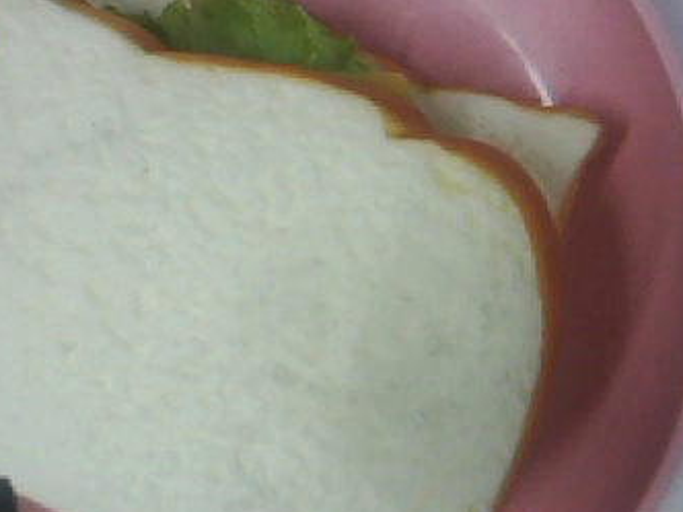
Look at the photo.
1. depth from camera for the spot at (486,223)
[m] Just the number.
0.186
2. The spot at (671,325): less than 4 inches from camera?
no
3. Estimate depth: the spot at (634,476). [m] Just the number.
0.206
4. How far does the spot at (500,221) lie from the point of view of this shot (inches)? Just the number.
7.3
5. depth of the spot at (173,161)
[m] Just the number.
0.200
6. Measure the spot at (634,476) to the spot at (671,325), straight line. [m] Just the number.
0.031
